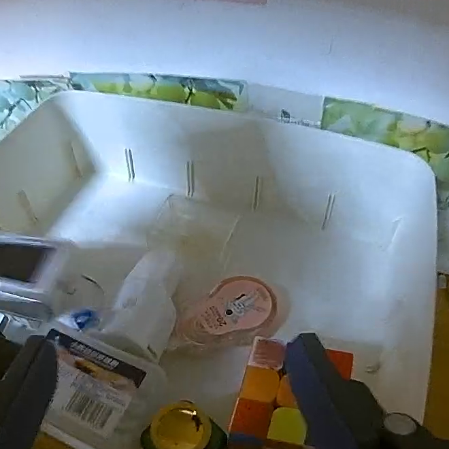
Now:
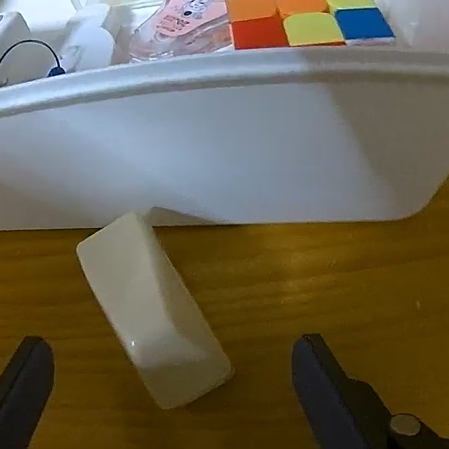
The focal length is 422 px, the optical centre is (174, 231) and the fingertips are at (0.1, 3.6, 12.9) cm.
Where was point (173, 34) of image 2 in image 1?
[210, 331]
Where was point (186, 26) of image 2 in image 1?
[222, 326]
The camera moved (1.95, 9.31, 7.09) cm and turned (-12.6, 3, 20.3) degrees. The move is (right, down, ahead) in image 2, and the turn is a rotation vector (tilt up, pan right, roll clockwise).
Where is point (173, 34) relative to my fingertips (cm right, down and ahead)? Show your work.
Match in image 1: (210, 331)
Lens distortion: too large to triangulate
Depth ≈ 19.2 cm
Right of the camera ≈ -0.1 cm
Down from the camera ≈ -9.7 cm
From the fingertips = (right, down, depth) - fingertips = (-0.1, -9.7, 19.2) - (0.1, 3.6, 12.9) = (-0.2, -13.3, 6.3) cm
Between the fingers? no
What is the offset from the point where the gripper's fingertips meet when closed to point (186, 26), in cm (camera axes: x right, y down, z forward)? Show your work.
Match in image 1: (222, 326)
Lens distortion: too large to triangulate
Depth ≈ 19.2 cm
Right of the camera ≈ 0.6 cm
Down from the camera ≈ -10.2 cm
From the fingertips = (right, down, depth) - fingertips = (0.6, -10.2, 19.2) - (0.1, 3.6, 12.9) = (0.5, -13.8, 6.3) cm
Between the fingers? no
